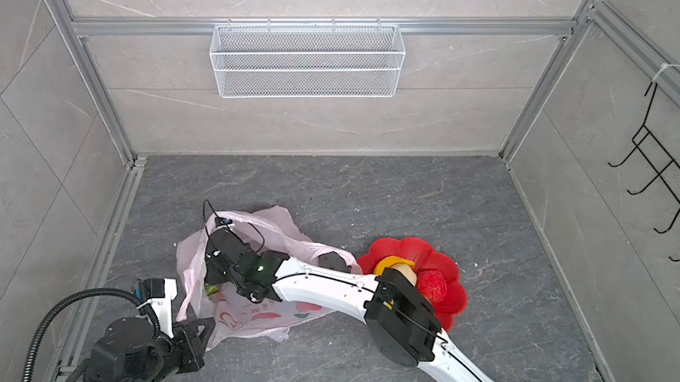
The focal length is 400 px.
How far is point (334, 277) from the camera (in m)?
0.62
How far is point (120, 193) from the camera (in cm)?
120.4
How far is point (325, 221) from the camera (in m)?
1.07
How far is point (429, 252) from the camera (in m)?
0.96
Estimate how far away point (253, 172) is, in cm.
119.1
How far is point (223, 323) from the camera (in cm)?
74.4
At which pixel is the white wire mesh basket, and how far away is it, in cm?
(360, 64), 90.6 cm
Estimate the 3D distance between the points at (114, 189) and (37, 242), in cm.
39.1
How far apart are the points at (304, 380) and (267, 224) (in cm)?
33.6
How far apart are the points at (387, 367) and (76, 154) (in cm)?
89.7
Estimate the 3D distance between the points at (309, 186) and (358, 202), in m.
0.15
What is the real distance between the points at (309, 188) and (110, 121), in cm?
59.7
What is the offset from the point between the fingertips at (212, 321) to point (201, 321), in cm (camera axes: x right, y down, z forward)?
-1.1, -1.0, -2.9
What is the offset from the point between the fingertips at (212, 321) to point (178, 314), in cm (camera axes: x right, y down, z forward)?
-4.3, -2.7, -5.1
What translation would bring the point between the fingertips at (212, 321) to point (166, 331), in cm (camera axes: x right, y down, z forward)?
-4.5, -1.8, -10.0
